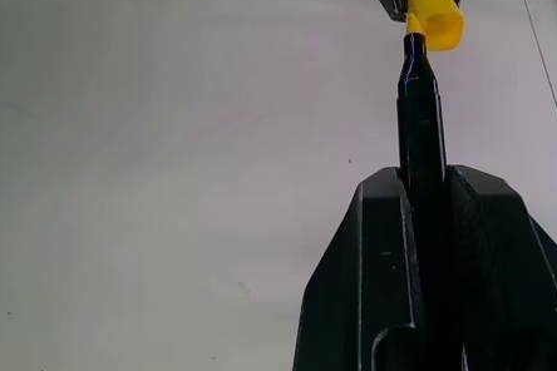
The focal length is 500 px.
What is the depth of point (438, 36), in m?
0.126
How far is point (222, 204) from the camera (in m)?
0.231
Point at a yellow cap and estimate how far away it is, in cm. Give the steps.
Pixel: (435, 16)
Opposite edges: (408, 4), (454, 4)
Apparent span = 454 - 408 = 46 px
Real span ≈ 1.2 cm
Distance = focal length · real span / apparent span = 500 · 1.2 / 46 = 13.0 cm
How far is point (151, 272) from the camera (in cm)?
20.5
